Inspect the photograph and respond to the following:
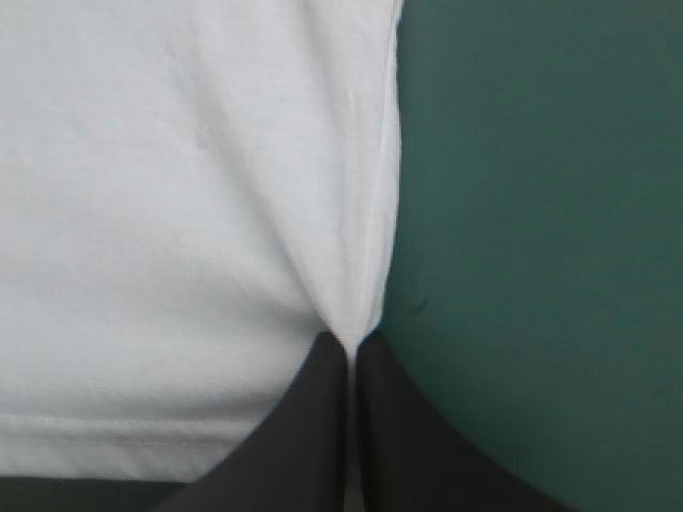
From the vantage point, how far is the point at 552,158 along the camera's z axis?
0.215 metres

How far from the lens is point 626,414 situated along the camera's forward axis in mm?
189

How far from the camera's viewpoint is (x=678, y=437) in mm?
185

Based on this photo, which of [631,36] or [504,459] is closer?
[504,459]

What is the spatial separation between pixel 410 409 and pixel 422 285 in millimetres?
124

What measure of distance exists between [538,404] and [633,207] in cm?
8.5

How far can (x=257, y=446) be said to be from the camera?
0.076 meters

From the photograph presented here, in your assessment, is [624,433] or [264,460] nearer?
[264,460]

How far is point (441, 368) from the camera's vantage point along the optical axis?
19.9 cm

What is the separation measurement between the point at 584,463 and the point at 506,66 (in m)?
0.158

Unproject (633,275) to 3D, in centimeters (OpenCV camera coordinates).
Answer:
(11.1, 1.7, 20.1)

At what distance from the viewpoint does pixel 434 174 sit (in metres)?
0.219

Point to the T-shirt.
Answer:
(180, 192)

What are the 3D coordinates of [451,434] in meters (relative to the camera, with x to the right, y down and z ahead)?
(0.017, 0.030, 0.079)

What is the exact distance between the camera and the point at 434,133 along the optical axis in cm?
22.3

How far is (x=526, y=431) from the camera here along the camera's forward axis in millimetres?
191

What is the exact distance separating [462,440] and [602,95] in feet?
0.630

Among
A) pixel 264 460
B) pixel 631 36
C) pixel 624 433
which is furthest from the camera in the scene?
pixel 631 36
